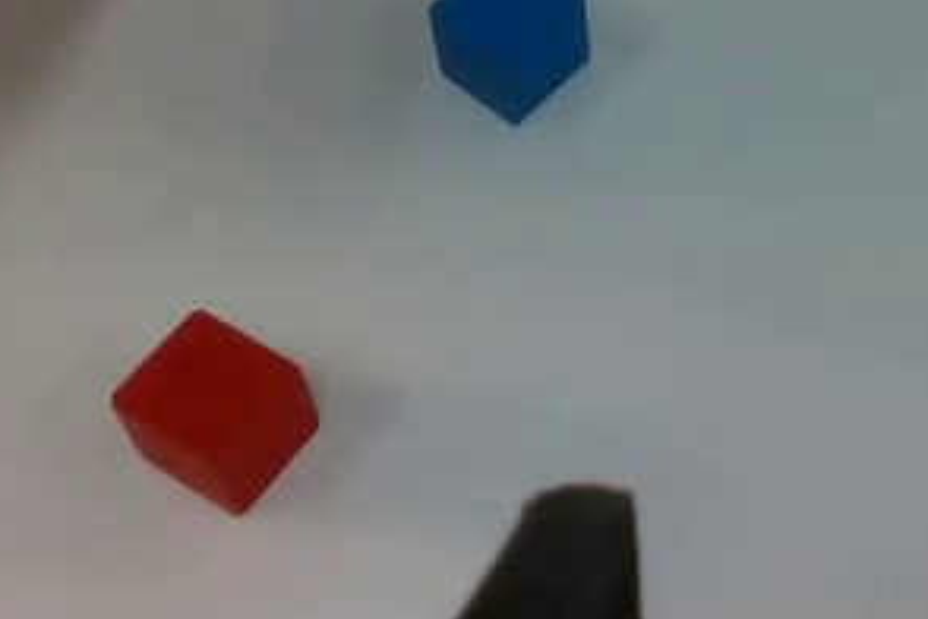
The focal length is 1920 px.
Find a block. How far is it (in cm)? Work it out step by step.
Location: (222, 408)
Edge pixels: (152, 352), (284, 465)
Size in the image = √((284 − 152)² + (465 − 352)²) = 174 px
True size ≈ 3.8 cm
Distance from the camera = focal length × true size / size in the image = 1920 × 3.8 / 174 = 41.9 cm
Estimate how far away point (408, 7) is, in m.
0.524
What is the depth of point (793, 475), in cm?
42.9
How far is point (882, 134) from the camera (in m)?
0.491
